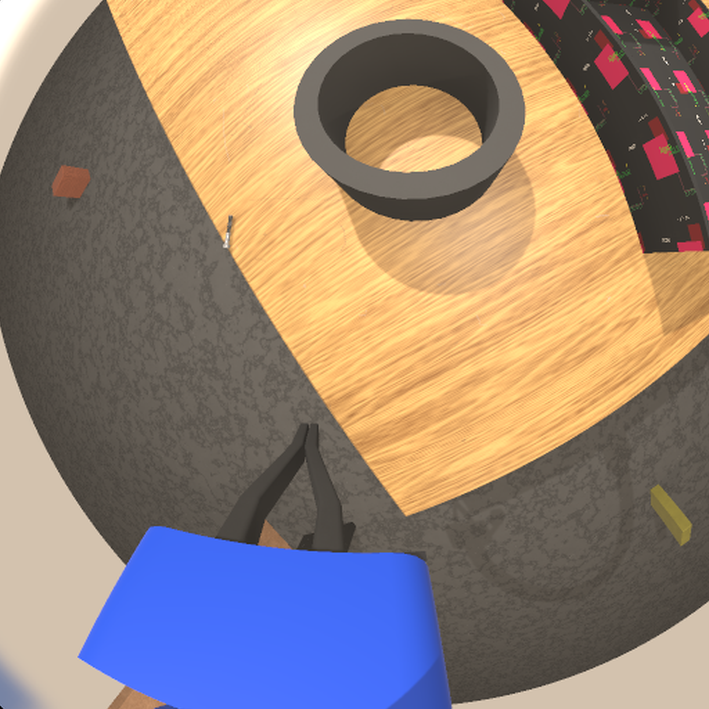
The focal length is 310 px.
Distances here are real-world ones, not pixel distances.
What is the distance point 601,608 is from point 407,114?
9.322 feet

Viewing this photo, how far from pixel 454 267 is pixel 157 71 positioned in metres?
0.309

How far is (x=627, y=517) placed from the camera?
1034mm

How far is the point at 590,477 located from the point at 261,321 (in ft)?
5.221

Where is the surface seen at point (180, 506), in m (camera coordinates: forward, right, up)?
(1.680, -1.149, -1.000)

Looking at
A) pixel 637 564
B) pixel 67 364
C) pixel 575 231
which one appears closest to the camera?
pixel 575 231

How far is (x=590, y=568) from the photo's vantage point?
1148mm

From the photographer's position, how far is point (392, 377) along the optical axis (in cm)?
17.5

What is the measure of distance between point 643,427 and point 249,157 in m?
1.610

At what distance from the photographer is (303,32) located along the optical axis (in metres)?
0.130

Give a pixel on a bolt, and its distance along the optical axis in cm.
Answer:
[227, 233], 17.3 cm

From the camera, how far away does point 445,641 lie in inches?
60.23

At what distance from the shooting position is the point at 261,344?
1236 millimetres

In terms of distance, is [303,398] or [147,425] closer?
[303,398]

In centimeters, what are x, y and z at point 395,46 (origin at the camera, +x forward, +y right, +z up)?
(9.6, 1.9, 14.5)

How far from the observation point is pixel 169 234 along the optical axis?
1222mm

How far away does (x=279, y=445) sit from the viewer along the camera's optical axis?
1.340 metres

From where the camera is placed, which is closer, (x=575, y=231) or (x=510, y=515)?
(x=575, y=231)
